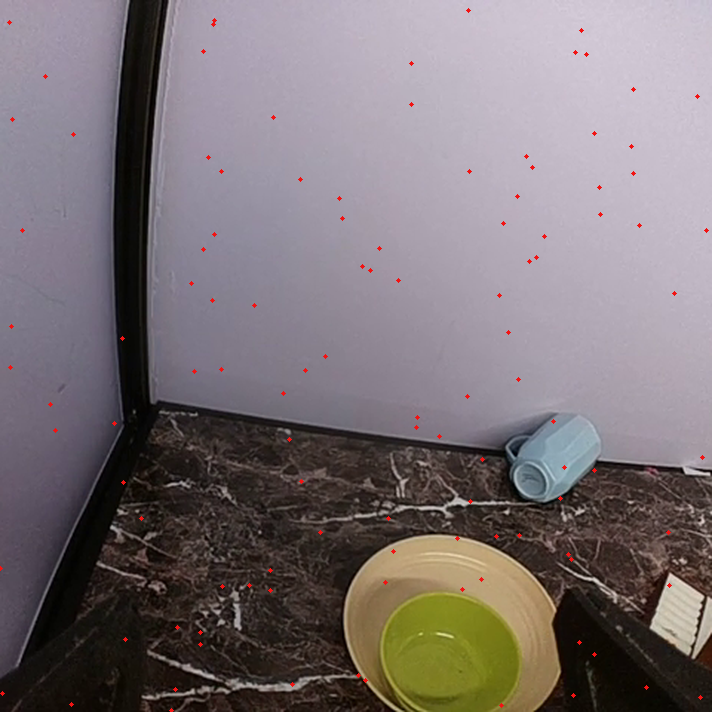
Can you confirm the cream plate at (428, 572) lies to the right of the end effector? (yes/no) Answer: Yes.
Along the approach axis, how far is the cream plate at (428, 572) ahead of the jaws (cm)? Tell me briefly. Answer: The cream plate at (428, 572) is 26.2 cm ahead.
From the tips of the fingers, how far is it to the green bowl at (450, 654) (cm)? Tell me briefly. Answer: I estimate 33.6 cm.
